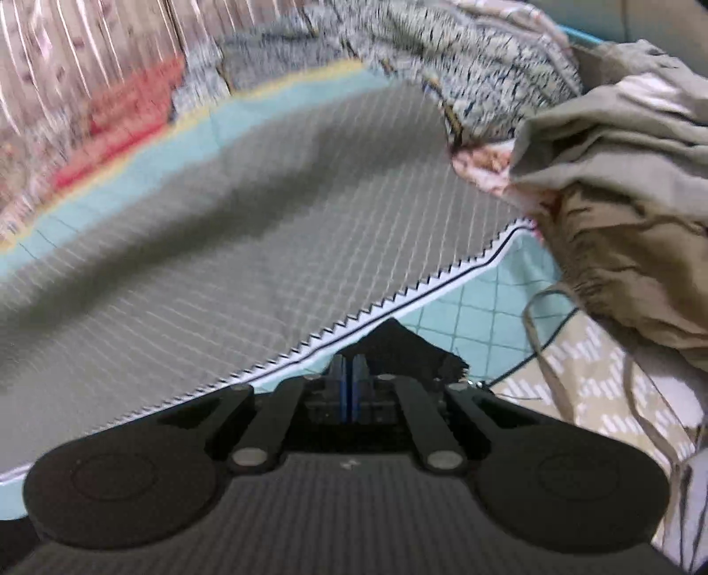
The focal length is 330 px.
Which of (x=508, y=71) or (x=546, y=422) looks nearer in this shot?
(x=546, y=422)

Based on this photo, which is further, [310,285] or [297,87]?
[297,87]

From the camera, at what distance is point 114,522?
32 mm

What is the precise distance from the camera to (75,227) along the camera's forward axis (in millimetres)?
294

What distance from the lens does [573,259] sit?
209 mm

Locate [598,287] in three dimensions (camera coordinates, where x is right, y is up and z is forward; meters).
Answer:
(0.186, -0.001, 0.193)

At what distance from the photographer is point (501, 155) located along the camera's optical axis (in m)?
0.304

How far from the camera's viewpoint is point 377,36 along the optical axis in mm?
528

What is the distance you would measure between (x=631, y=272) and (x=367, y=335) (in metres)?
0.201

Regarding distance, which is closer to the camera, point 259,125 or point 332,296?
point 332,296

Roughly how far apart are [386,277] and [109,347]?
0.909 feet

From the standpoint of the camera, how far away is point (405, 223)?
0.999 feet

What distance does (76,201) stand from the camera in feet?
1.026

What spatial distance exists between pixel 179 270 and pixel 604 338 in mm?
390

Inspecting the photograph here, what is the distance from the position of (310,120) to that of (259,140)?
62 mm

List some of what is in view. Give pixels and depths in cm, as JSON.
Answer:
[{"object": "grey bed", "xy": [221, 243], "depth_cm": 33.1}]

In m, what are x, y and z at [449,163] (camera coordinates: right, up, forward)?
(0.118, 0.140, 0.348)

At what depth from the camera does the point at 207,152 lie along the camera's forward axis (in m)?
0.327
